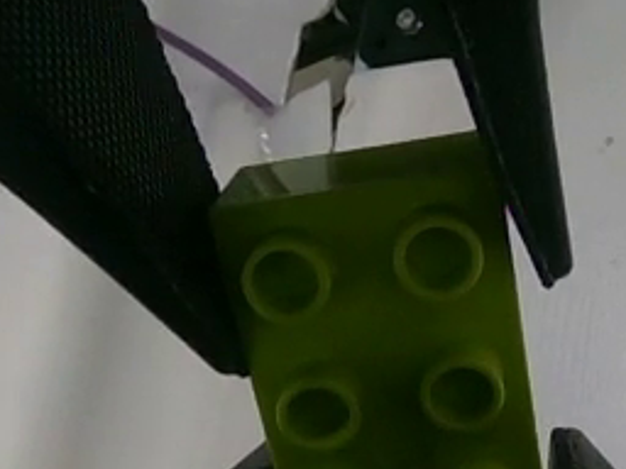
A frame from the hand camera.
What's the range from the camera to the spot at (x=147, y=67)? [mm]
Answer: 113 mm.
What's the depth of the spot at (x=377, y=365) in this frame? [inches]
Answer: 4.3 in.
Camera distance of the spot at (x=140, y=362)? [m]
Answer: 0.538 m.
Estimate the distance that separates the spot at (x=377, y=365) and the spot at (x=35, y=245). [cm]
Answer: 56.7 cm.
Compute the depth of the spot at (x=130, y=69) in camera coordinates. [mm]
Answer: 108 mm.
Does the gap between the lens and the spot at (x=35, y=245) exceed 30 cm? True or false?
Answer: True.
